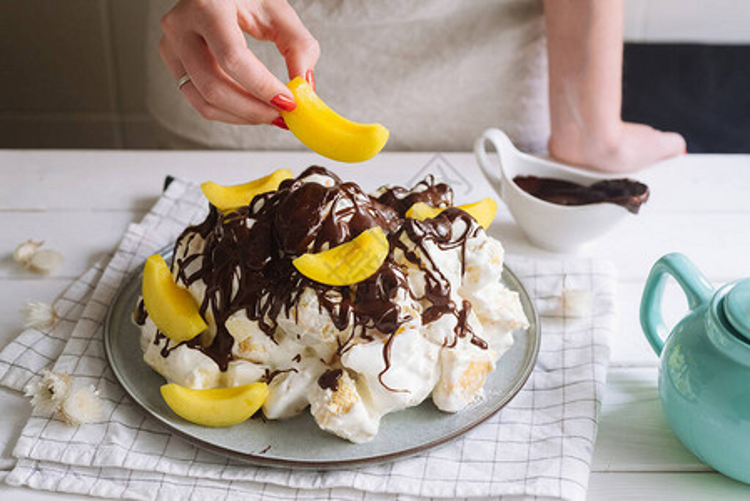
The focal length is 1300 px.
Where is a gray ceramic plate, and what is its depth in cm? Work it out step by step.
Location: (304, 430)
Endpoints: (127, 393), (498, 409)
Apparent size = sqrt((498 - 127)^2 + (409 - 393)^2) = 371 px
Physical size: about 22.0 cm
Distance from the camera = focal length * physical size / apparent size = 1300 * 22.0 / 371 = 77.1 cm
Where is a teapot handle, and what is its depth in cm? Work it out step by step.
Location: (657, 291)
Endpoints: (647, 338), (690, 261)
Apparent size = sqrt((690 - 647)^2 + (338 - 261)^2) = 88 px
Physical size: about 5.3 cm
Distance from the camera = focal length * physical size / apparent size = 1300 * 5.3 / 88 = 78.3 cm
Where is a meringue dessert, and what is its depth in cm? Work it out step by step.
Location: (343, 301)
Endpoints: (139, 304), (516, 298)
Apparent size = sqrt((516 - 139)^2 + (304 - 298)^2) = 377 px
Physical size: about 22.6 cm
Distance from the camera = focal length * physical size / apparent size = 1300 * 22.6 / 377 = 77.9 cm
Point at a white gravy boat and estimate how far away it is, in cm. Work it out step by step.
Location: (538, 211)
Endpoints: (475, 144), (598, 236)
Apparent size = sqrt((598 - 475)^2 + (236 - 144)^2) = 154 px
Physical size: about 11.4 cm
Distance from the camera = focal length * physical size / apparent size = 1300 * 11.4 / 154 = 96.2 cm
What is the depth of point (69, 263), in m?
0.960
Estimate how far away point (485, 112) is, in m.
1.175
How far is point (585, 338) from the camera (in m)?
0.862
